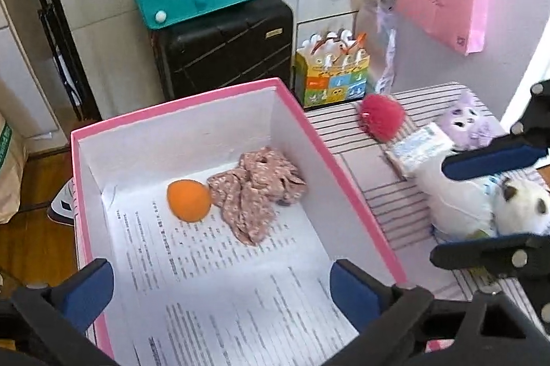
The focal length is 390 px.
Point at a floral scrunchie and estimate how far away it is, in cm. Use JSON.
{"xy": [258, 186], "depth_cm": 35.0}
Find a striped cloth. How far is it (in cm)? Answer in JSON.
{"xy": [340, 134], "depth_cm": 46.4}
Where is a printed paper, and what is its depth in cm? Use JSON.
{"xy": [215, 285], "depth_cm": 35.3}
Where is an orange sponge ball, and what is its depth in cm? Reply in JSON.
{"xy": [188, 200], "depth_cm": 37.7}
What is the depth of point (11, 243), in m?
1.126
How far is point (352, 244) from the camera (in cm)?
30.4
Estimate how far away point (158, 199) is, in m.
0.412
